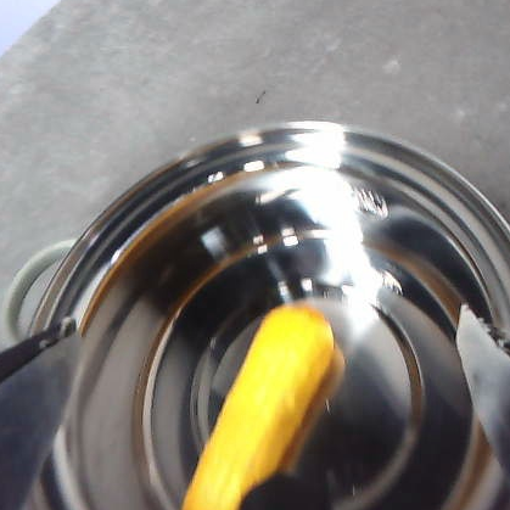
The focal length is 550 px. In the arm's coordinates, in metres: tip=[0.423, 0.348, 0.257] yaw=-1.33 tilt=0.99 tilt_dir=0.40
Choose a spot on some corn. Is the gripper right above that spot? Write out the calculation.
Corn: at (267, 408)
Where the gripper would land: (350, 480)
Offset right in the image ~ -0.036 m
Offset up in the image ~ 0.027 m
Image right, in the arm's axes = (cos(yaw), sin(yaw)) = (cos(-1.33), sin(-1.33)) = (0.238, -0.971)
Image up, in the arm's axes = (-sin(yaw), cos(yaw)) = (0.971, 0.238)
Move = offset right * image right + offset up * image up = -0.036 * (0.238, -0.971) + 0.027 * (0.971, 0.238) = (0.018, 0.041) m
New position = tip + move = (0.423, 0.348) + (0.018, 0.041) = (0.441, 0.389) m
Length of the move = sqrt(0.018**2 + 0.041**2) = 0.045 m
Lined up (within 0.02 m)? 0.045 >= 0.02, so no
